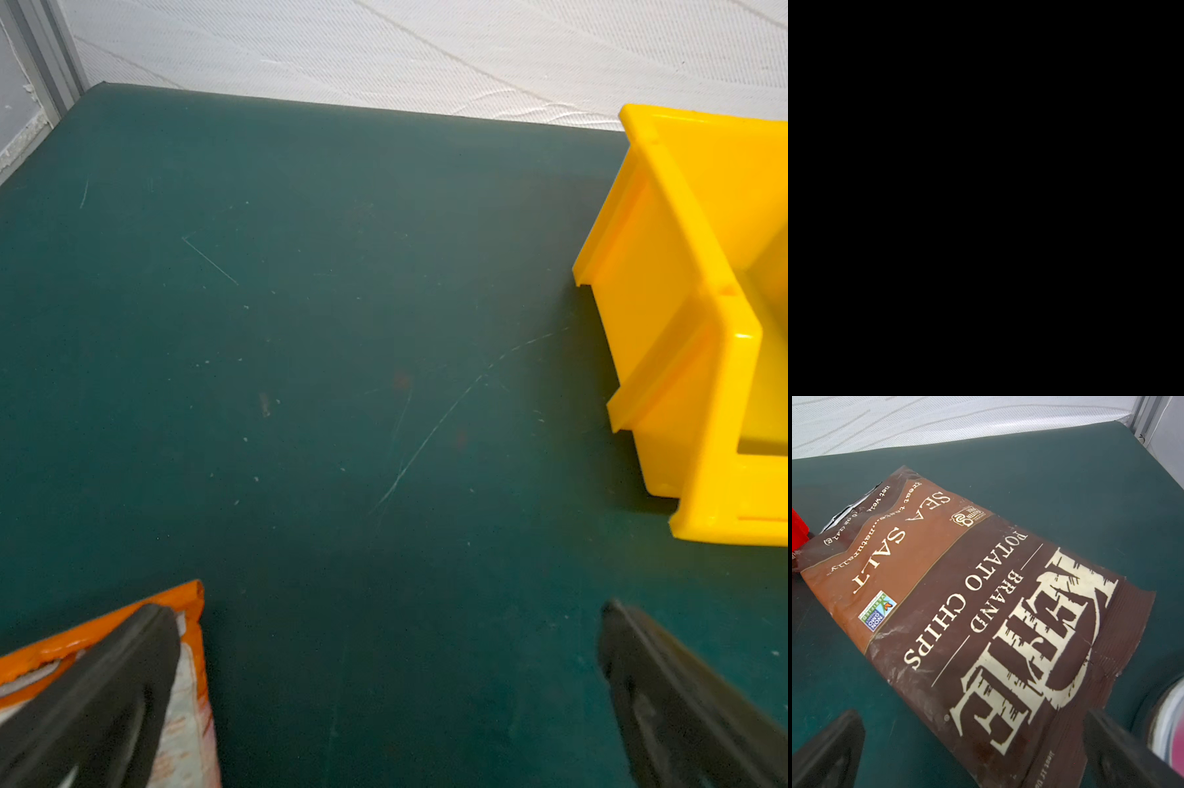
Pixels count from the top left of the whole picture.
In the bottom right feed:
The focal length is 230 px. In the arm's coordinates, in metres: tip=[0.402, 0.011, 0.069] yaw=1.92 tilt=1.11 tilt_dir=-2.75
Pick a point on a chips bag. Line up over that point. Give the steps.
Chips bag: pixel (972, 715)
Where the gripper would land: (976, 738)
Gap right in the picture ≈ -0.002 m
Gap up in the picture ≈ 0.011 m
Picture right, in the arm's axes = (cos(yaw), sin(yaw)) = (cos(1.92), sin(1.92)) = (-0.342, 0.940)
Picture up, in the arm's axes = (-sin(yaw), cos(yaw)) = (-0.940, -0.342)
Move = gap right × picture right + gap up × picture up = -0.002 × (-0.342, 0.940) + 0.011 × (-0.940, -0.342) = (-0.010, -0.006) m
Goal = tip + move = (0.402, 0.011) + (-0.010, -0.006) = (0.392, 0.005) m
Distance to move = √((-0.010)² + (-0.006)²) = 0.012 m
Lined up before moving (within 0.02 m)? 0.012 < 0.02, so yes
